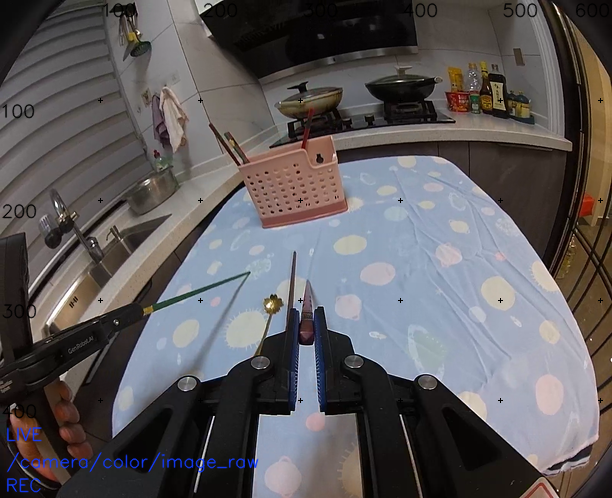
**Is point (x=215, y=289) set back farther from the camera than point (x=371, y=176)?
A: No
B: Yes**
A

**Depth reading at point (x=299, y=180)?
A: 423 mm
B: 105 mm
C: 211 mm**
A

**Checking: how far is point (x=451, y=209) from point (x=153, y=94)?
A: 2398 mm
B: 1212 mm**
B

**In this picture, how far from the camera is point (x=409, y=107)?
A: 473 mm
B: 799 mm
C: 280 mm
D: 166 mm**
B

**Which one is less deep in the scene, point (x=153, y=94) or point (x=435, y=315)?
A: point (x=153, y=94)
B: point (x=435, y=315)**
B

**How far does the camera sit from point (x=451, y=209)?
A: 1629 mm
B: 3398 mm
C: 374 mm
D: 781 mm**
C

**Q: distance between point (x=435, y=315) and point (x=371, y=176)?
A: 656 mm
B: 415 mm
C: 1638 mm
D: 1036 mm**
B

